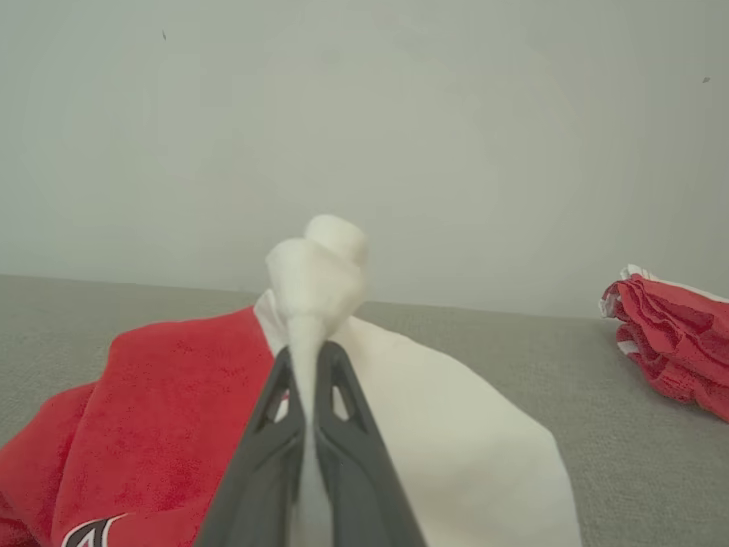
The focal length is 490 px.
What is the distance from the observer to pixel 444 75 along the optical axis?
1.825ft

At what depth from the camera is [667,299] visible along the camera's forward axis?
0.362 metres

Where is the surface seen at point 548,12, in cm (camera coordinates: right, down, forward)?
(18.1, -25.6, 52.8)

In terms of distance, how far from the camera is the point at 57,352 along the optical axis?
0.356m

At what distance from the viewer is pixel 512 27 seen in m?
0.536

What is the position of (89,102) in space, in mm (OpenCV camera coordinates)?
(-344, -215, 617)

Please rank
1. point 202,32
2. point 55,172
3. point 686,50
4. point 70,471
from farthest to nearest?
1. point 55,172
2. point 202,32
3. point 686,50
4. point 70,471

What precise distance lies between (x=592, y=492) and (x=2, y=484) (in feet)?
0.931

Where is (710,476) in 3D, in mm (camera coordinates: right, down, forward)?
(195, 114, 268)

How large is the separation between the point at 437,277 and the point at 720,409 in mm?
353

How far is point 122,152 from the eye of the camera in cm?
63.1

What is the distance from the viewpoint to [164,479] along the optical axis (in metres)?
0.187

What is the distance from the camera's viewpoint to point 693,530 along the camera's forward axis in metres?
0.234

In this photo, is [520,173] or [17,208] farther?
[17,208]

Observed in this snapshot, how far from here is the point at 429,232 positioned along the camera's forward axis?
610 millimetres

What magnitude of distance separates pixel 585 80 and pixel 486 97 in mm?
98

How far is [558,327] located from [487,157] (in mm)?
224

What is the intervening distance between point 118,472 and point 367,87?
0.489 m

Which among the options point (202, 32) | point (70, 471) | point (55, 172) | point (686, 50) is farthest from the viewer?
point (55, 172)

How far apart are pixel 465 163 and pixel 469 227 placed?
73mm

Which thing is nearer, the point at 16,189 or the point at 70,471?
the point at 70,471

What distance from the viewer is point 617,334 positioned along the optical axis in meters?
0.405

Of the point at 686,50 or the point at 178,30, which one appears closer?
the point at 686,50
